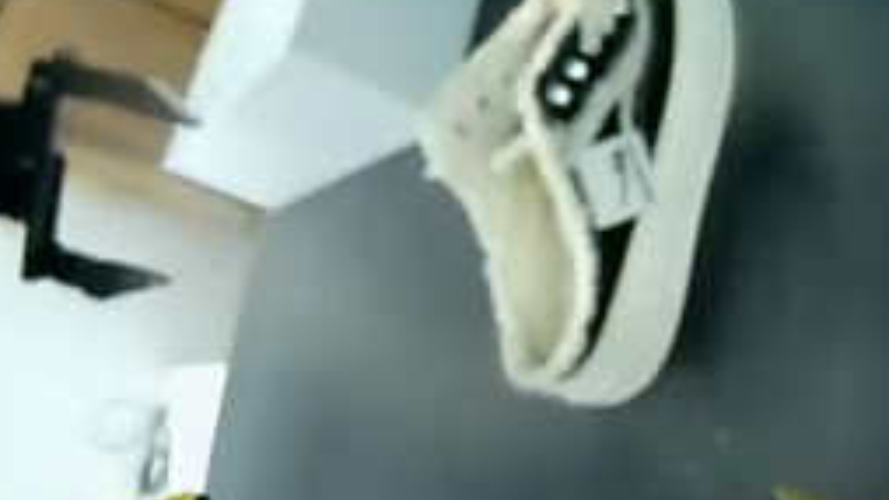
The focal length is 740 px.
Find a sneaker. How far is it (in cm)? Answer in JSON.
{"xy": [572, 134], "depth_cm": 30.7}
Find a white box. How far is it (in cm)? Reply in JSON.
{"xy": [344, 15], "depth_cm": 51.4}
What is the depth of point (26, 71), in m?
1.31
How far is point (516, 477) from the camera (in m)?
0.37
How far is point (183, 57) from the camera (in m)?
1.53
